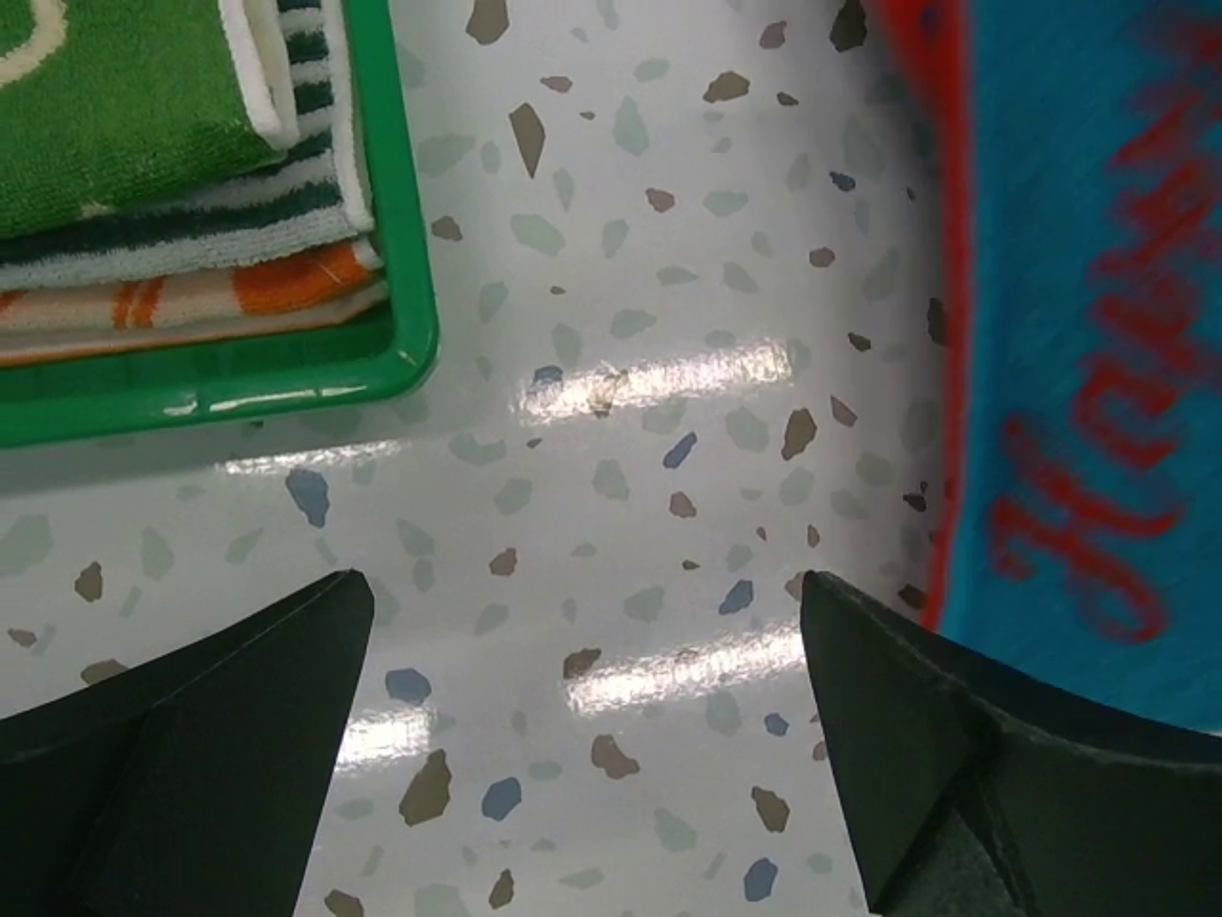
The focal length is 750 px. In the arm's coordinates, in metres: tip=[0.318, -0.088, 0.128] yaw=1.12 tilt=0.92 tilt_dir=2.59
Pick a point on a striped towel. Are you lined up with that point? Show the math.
Striped towel: pixel (308, 201)
Where the gripper would land if lowered vertically: (553, 556)
Offset right in the image ≈ -0.072 m
Offset up in the image ≈ 0.101 m
Image right, in the arm's axes = (cos(yaw), sin(yaw)) = (cos(1.12), sin(1.12)) = (0.436, 0.900)
Image up, in the arm's axes = (-sin(yaw), cos(yaw)) = (-0.900, 0.436)
Move = offset right * image right + offset up * image up = -0.072 * (0.436, 0.900) + 0.101 * (-0.900, 0.436) = (-0.122, -0.021) m
Target = tip + move = (0.318, -0.088) + (-0.122, -0.021) = (0.196, -0.109) m
Distance to move = sqrt((-0.122)^2 + (-0.021)^2) = 0.124 m
Lined up (within 0.02 m)? 0.124 >= 0.02, so no
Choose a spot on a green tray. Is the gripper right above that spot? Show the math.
Green tray: pixel (69, 409)
Where the gripper would land if lowered vertically: (553, 556)
Offset right in the image ≈ -0.126 m
Offset up in the image ≈ 0.040 m
Image right, in the arm's axes = (cos(yaw), sin(yaw)) = (cos(1.12), sin(1.12)) = (0.436, 0.900)
Image up, in the arm's axes = (-sin(yaw), cos(yaw)) = (-0.900, 0.436)
Move = offset right * image right + offset up * image up = -0.126 * (0.436, 0.900) + 0.040 * (-0.900, 0.436) = (-0.091, -0.096) m
Target = tip + move = (0.318, -0.088) + (-0.091, -0.096) = (0.227, -0.184) m
Distance to move = sqrt((-0.091)^2 + (-0.096)^2) = 0.132 m
Lined up (within 0.02 m)? 0.132 >= 0.02, so no
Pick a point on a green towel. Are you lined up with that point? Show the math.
Green towel: pixel (134, 100)
Where the gripper would land if lowered vertically: (553, 556)
Offset right in the image ≈ -0.107 m
Offset up in the image ≈ 0.114 m
Image right, in the arm's axes = (cos(yaw), sin(yaw)) = (cos(1.12), sin(1.12)) = (0.436, 0.900)
Image up, in the arm's axes = (-sin(yaw), cos(yaw)) = (-0.900, 0.436)
Move = offset right * image right + offset up * image up = -0.107 * (0.436, 0.900) + 0.114 * (-0.900, 0.436) = (-0.149, -0.047) m
Target = tip + move = (0.318, -0.088) + (-0.149, -0.047) = (0.169, -0.135) m
Distance to move = sqrt((-0.149)^2 + (-0.047)^2) = 0.156 m
Lined up (within 0.02 m)? 0.156 >= 0.02, so no
